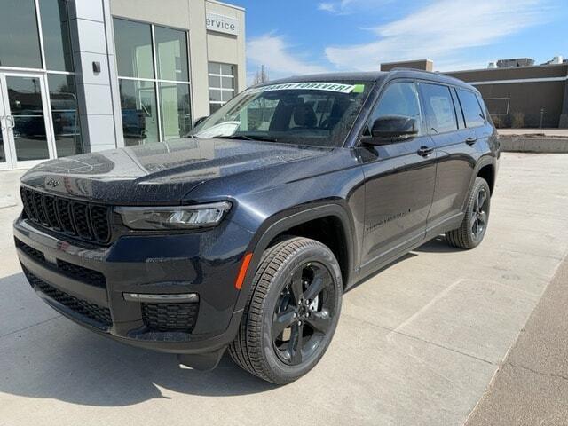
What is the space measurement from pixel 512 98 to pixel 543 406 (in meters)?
43.4

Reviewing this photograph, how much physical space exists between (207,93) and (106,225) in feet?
46.6

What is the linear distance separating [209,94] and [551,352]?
14919 millimetres

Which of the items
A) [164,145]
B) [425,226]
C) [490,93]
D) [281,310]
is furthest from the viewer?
[490,93]

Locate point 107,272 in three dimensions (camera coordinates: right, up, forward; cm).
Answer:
(-83, -28, 210)

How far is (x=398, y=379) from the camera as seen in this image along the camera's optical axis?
2.68 meters

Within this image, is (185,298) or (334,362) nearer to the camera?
(185,298)

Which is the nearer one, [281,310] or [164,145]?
[281,310]

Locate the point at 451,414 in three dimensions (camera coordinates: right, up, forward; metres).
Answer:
(0.89, -1.07, 2.38)

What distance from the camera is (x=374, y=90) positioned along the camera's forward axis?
10.8 feet

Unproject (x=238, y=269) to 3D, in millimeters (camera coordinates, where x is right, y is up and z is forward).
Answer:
(-219, -270, 2139)

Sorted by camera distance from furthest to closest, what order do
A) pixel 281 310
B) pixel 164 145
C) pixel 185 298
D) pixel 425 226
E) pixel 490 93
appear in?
pixel 490 93 > pixel 425 226 > pixel 164 145 > pixel 281 310 > pixel 185 298

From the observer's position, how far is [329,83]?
3533 mm

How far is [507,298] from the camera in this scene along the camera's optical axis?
3.84 meters

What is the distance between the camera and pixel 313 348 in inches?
109

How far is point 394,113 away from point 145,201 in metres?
2.18

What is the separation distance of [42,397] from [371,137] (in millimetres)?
2573

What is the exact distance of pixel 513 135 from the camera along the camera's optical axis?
78.0 feet

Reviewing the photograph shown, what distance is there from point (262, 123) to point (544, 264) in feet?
11.2

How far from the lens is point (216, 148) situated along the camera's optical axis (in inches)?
117

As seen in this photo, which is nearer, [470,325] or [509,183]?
[470,325]

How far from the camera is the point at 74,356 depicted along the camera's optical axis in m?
2.94

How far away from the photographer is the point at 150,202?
6.83 feet
